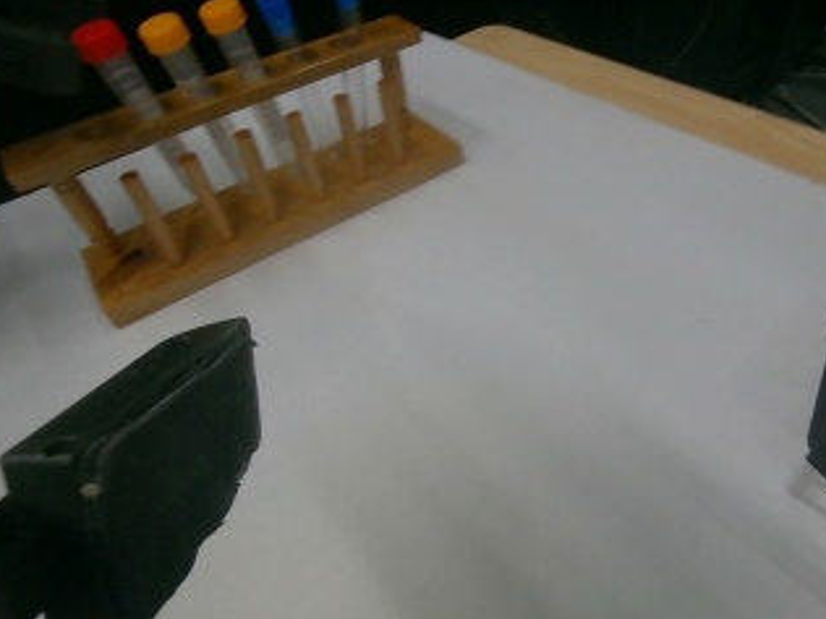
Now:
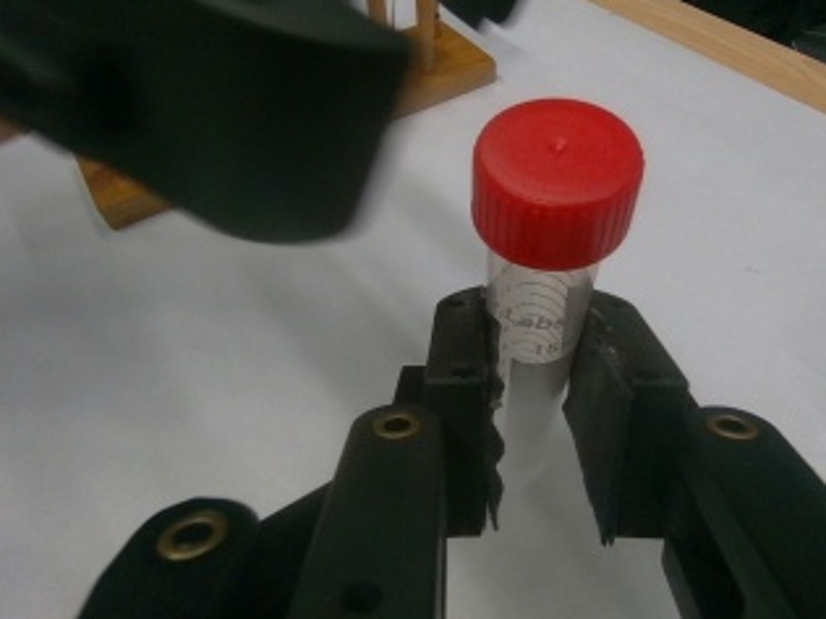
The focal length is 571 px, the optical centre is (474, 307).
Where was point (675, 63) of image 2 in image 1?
[630, 131]
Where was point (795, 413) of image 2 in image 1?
[746, 458]
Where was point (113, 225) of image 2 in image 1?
[117, 325]
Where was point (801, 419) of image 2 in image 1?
[751, 463]
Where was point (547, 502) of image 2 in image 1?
[506, 560]
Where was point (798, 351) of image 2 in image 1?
[748, 396]
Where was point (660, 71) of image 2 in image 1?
[615, 140]
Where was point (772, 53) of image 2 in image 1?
[726, 111]
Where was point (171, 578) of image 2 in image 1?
on the gripper
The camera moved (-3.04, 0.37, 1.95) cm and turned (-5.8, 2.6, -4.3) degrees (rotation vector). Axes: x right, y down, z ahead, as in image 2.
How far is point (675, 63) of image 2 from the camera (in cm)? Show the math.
In image 1: (630, 131)
Lens distortion: small
Without the rotation = (630, 131) rotated by (5.8, -2.6, 4.3) degrees = (623, 80)
Disparity in x = 623 - 675 = -52 px
Pixels from centre = 623 - 474 = 149 px
Depth = (focal length * move right - pixels from centre * move ahead) / disparity = (571 * (-3.04) - 149 * 1.95) / (-52) = (-1735.84 - 290.55) / (-52) = -2026.39 / (-52) = 39.0 cm
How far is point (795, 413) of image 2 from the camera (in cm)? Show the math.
In image 1: (746, 458)
Lens distortion: small
Without the rotation = (746, 458) rotated by (5.8, -2.6, 4.3) degrees = (700, 413)
Disparity in x = 700 - 795 = -95 px
Pixels from centre = 700 - 474 = 226 px
Depth = (focal length * move right - pixels from centre * move ahead) / disparity = (571 * (-3.04) - 226 * 1.95) / (-95) = (-1735.84 - 440.7) / (-95) = -2176.54 / (-95) = 22.9 cm
